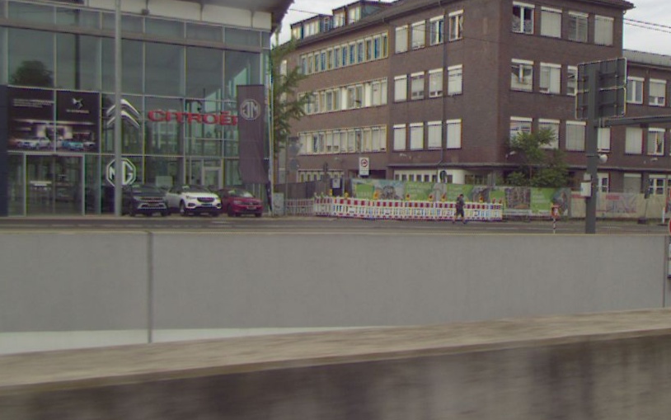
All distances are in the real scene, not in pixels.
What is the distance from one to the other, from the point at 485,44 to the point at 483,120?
4.99 metres

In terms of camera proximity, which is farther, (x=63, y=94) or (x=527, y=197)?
(x=527, y=197)

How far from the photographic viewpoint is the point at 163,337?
37.2 feet

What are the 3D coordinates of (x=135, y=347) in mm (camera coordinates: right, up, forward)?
(-2709, -1807, 11208)

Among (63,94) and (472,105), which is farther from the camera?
(472,105)

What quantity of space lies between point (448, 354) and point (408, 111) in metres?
51.8

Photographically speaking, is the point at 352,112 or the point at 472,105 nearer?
the point at 472,105

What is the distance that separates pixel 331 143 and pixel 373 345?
64653 millimetres

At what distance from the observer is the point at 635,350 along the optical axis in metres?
15.8

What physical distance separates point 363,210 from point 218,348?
3353cm

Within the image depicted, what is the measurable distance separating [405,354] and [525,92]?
4609 cm

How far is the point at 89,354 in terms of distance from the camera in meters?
10.9

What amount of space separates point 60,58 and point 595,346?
3818 cm

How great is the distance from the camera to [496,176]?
5302cm

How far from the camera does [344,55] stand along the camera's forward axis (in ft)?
244

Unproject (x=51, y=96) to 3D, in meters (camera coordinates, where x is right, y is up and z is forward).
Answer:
(-13.92, 5.40, 40.75)

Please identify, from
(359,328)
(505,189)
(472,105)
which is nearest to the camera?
(359,328)

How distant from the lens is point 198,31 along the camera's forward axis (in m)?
44.4

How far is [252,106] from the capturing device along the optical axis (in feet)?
137

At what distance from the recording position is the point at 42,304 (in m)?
10.6

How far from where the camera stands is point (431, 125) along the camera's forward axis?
61.9 m

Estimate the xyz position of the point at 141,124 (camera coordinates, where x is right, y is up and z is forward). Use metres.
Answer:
(-10.09, 4.32, 43.10)

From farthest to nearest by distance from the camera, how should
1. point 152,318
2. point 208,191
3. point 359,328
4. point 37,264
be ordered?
point 208,191
point 359,328
point 152,318
point 37,264
